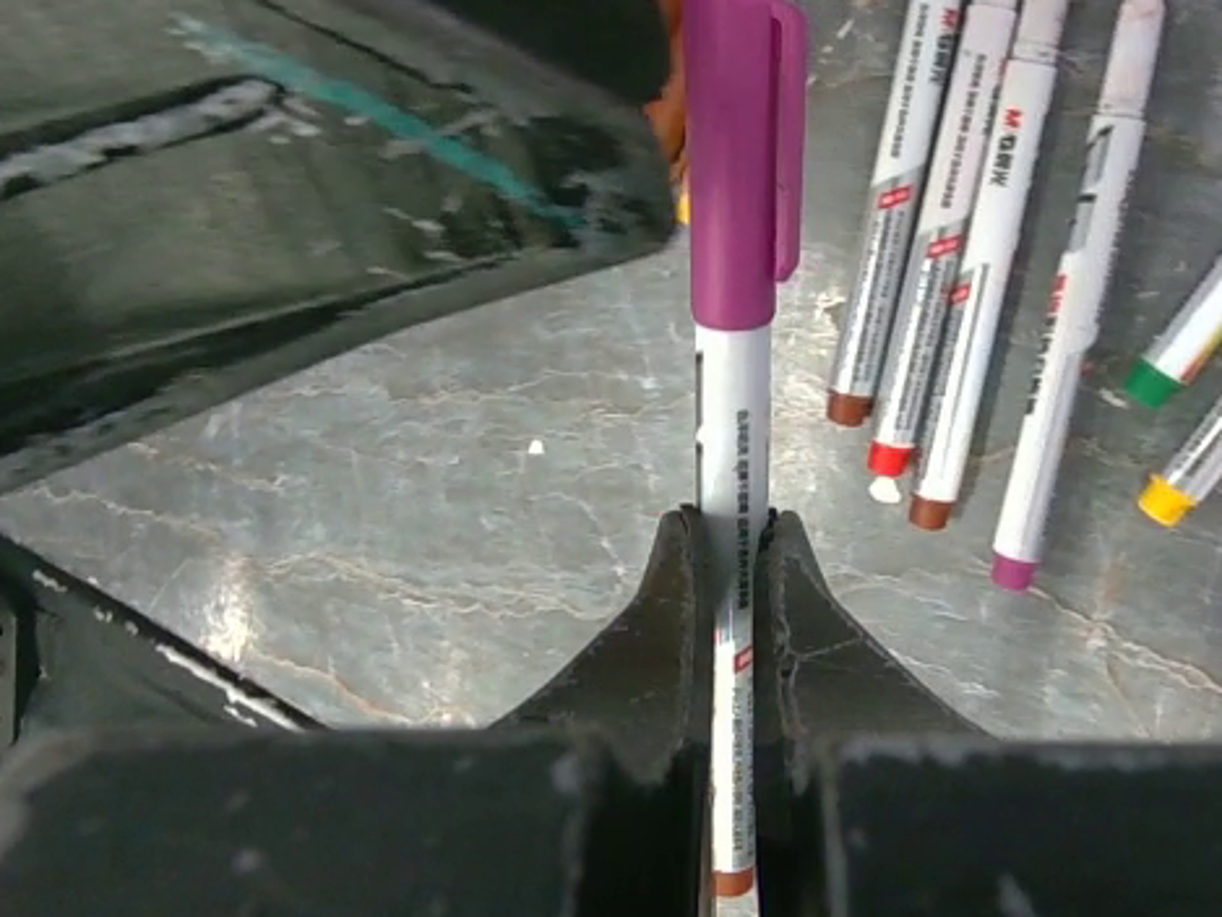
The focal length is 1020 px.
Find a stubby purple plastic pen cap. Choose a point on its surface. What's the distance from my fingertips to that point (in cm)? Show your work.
Where the fingertips would meet: pixel (739, 545), depth ≈ 14.9 cm
Stubby purple plastic pen cap: pixel (743, 35), depth ≈ 11.3 cm
Ahead = object depth - fingertip depth = 11.3 - 14.9 = -3.6 cm
Right of the fingertips ≈ 0.1 cm
Down from the fingertips ≈ -6.1 cm
Straight-line distance = √(ahead² + right² + down²) = √((-3.6)² + 0.1² + (-6.1)²) = 7.1 cm
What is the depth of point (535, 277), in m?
0.097
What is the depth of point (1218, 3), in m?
0.191
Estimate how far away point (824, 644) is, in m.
0.095
